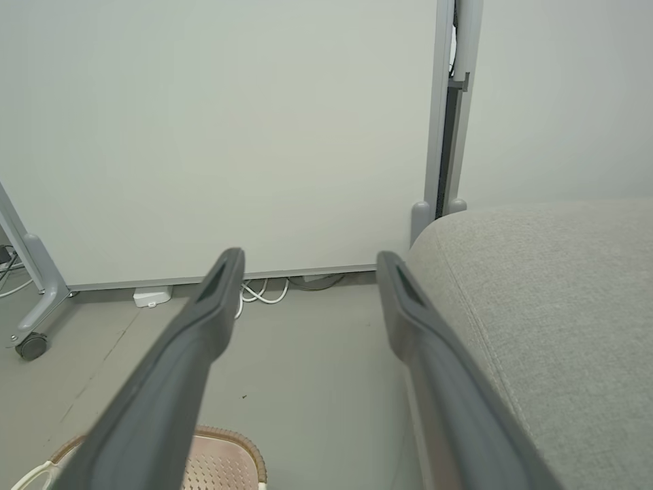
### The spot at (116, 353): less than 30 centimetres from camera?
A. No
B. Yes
A.

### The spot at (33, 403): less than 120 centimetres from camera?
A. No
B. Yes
B.

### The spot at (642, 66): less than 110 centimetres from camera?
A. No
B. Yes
B.

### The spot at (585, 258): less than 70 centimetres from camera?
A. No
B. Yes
B.

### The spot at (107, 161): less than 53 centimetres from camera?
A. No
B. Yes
A.

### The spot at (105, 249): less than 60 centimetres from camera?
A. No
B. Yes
A.

